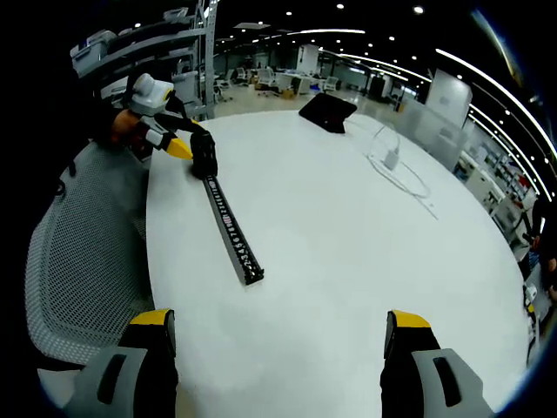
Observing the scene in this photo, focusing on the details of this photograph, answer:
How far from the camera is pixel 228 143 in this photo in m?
0.431

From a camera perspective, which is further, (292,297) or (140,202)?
(140,202)

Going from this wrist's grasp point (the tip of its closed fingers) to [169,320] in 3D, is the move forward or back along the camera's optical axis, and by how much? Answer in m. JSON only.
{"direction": "back", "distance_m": 0.035}

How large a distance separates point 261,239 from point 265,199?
3.13 inches

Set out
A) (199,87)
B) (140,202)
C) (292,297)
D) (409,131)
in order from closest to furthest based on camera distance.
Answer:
(292,297)
(140,202)
(409,131)
(199,87)

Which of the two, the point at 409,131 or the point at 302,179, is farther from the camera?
the point at 409,131

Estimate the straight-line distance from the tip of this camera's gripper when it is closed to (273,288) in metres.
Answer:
0.089

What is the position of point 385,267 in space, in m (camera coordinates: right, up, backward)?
(0.159, -0.072, -0.243)

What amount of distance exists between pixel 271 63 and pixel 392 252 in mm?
6034

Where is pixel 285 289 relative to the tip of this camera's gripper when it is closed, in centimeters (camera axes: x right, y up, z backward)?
(0.1, -2.1, -8.6)

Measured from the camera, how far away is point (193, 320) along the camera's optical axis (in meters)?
0.171

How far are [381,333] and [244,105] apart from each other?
346.8 cm

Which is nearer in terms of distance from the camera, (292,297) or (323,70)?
(292,297)

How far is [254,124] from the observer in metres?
0.527

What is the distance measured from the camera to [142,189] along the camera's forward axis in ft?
1.066

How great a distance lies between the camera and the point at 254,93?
11.463ft

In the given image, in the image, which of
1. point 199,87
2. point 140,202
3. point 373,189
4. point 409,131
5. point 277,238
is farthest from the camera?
point 199,87

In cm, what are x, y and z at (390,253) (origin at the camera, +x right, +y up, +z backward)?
(18.0, -5.4, -26.1)

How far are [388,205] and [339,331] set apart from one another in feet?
0.899

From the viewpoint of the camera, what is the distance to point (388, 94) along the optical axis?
13.202ft

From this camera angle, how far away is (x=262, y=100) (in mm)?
3093

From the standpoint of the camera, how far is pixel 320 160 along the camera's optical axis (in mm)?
414

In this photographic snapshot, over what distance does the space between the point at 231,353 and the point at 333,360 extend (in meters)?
0.112

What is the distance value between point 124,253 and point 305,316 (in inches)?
10.43

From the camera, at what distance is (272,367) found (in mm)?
150

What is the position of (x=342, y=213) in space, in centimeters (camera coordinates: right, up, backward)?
(10.7, 1.2, -30.7)

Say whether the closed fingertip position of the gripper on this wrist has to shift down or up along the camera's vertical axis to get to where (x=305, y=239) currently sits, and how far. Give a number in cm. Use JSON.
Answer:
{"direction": "up", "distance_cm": 3.5}
